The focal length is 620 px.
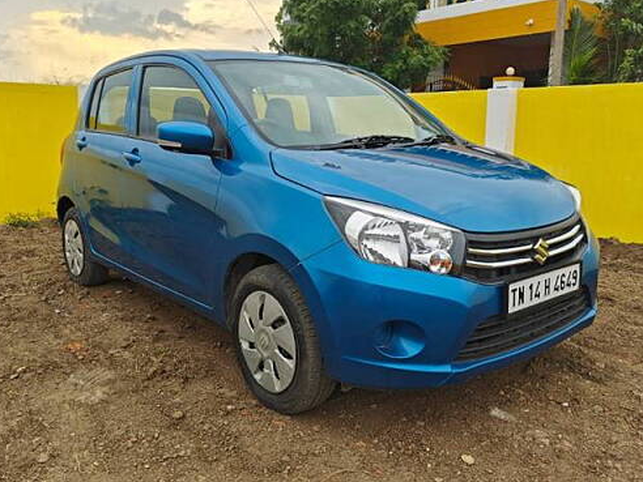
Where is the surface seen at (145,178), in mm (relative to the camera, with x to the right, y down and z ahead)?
(-965, -345, 3426)

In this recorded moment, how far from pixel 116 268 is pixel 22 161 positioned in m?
3.88

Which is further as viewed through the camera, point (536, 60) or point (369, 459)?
point (536, 60)

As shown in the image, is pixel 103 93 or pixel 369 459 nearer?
pixel 369 459

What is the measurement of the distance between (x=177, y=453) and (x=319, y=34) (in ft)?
41.4

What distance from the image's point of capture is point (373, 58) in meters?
14.5

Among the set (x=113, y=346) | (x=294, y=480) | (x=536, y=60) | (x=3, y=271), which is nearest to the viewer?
(x=294, y=480)

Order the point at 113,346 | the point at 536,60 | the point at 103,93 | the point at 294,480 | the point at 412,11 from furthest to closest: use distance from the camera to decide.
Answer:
the point at 536,60 → the point at 412,11 → the point at 103,93 → the point at 113,346 → the point at 294,480

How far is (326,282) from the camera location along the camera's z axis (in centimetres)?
232

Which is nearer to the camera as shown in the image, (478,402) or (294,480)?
(294,480)

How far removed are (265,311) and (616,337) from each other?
2.20 metres

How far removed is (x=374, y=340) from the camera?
7.48 ft

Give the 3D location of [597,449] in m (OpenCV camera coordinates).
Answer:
(1.11, 0.84, 2.45)

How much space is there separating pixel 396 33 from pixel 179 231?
12.2 meters

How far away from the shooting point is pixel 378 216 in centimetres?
231

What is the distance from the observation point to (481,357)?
92.3 inches

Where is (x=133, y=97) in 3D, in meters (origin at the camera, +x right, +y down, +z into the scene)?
(-1.15, -0.88, 3.82)

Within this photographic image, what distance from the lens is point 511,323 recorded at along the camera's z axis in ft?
7.87

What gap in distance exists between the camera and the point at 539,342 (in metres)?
2.51

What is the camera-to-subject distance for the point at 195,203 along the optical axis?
9.82ft

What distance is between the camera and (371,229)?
229 cm

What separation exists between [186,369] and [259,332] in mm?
764

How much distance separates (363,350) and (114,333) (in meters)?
2.03
